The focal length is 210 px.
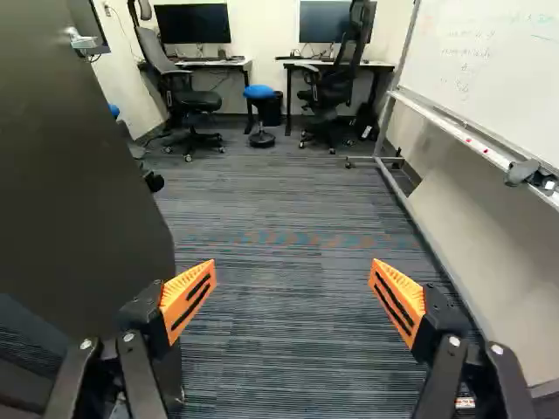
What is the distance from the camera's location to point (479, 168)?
3.343ft

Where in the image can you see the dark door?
(79, 192)

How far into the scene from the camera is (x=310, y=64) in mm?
2283

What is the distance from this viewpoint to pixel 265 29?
249.4cm

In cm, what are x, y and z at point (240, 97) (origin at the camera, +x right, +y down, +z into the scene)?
(-66.5, -177.7, 301.9)

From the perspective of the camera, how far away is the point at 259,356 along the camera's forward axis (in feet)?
2.829

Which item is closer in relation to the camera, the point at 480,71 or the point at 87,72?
the point at 87,72

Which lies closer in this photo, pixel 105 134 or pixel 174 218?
pixel 105 134

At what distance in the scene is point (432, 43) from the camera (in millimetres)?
1193

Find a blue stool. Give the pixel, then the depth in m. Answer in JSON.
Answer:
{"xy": [260, 92], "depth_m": 2.062}

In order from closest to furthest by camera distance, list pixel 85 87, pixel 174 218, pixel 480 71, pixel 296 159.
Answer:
1. pixel 85 87
2. pixel 480 71
3. pixel 174 218
4. pixel 296 159

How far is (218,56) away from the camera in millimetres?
2616

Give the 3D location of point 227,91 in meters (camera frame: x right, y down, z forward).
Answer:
(-0.843, -1.838, 2.972)

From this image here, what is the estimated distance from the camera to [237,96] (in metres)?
3.012

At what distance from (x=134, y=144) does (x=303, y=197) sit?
6.645ft

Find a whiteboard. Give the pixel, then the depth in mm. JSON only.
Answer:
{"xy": [489, 78], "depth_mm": 831}

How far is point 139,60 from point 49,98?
8.974 feet

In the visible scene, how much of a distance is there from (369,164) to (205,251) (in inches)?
70.05

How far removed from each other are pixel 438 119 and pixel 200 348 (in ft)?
5.271

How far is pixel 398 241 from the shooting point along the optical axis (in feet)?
4.402
